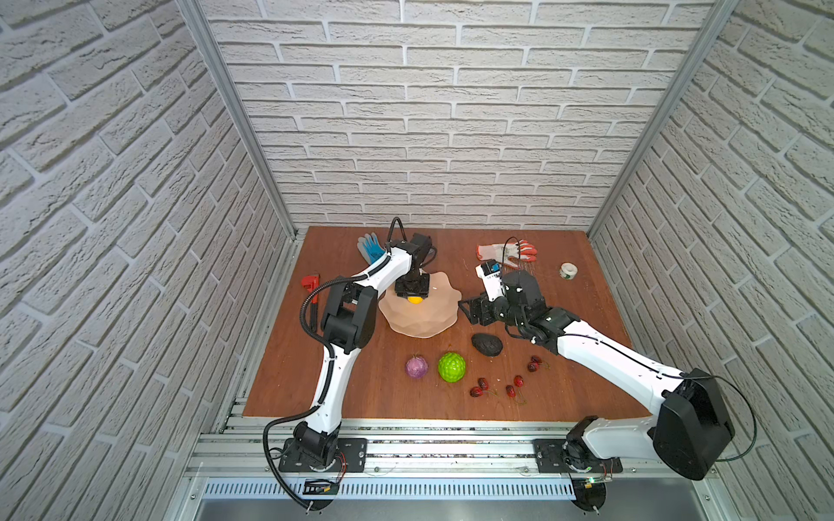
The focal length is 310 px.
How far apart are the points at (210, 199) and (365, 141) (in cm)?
46.3
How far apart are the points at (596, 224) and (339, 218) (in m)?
1.008
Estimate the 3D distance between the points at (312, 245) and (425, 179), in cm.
49.0
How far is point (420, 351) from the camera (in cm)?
93.5
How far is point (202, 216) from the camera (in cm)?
76.8
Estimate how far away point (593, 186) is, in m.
1.132
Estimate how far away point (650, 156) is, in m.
0.977
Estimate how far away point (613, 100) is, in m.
0.897
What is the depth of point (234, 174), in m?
0.905
